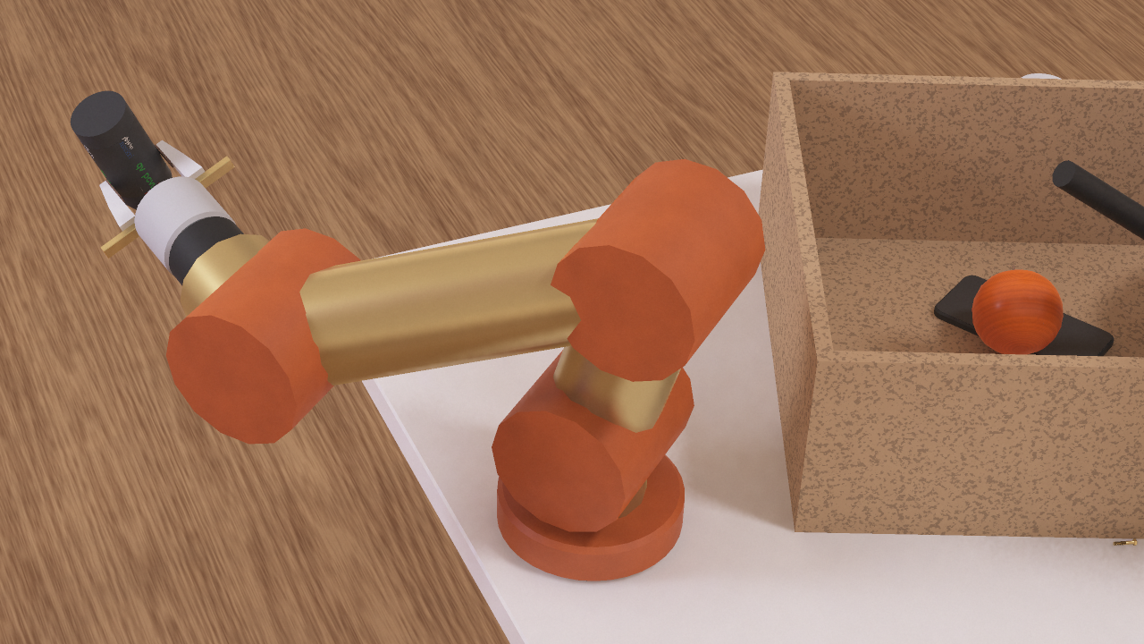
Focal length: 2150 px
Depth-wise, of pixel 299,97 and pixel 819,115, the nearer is pixel 819,115.
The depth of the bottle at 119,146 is one hundred sixty-five centimetres.
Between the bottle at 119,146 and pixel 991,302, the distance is seventy-two centimetres.
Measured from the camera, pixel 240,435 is one hundred fifty-four centimetres away.
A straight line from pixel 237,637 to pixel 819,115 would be ninety-eight centimetres long.
